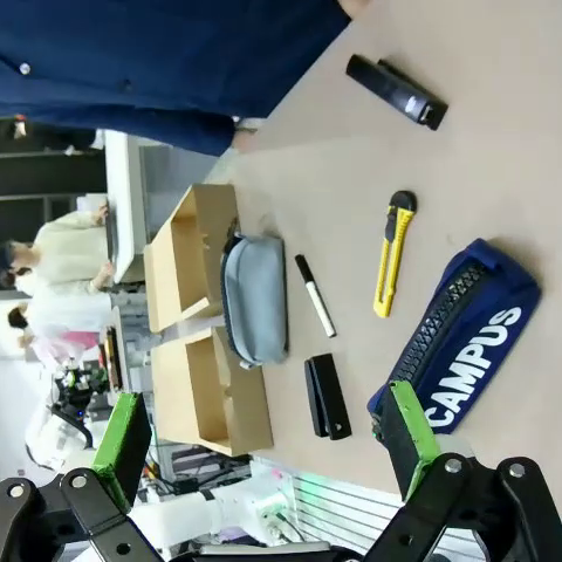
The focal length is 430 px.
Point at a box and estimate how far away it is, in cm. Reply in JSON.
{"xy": [183, 256], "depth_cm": 96.6}
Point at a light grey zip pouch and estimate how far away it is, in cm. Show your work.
Pixel: (253, 268)
Endpoints: (251, 237), (256, 366)
Apparent span = √((256 − 251)² + (366 − 237)²) = 129 px
Actual span ≈ 20.6 cm
Depth = focal length × actual span / apparent span = 430 × 20.6 / 129 = 68.7 cm
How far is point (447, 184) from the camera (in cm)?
38.4
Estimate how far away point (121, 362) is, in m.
2.442
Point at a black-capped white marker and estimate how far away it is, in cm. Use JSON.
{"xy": [300, 258], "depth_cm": 62.9}
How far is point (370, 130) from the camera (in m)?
0.477
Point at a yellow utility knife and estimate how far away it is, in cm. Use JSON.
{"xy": [401, 210], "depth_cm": 43.4}
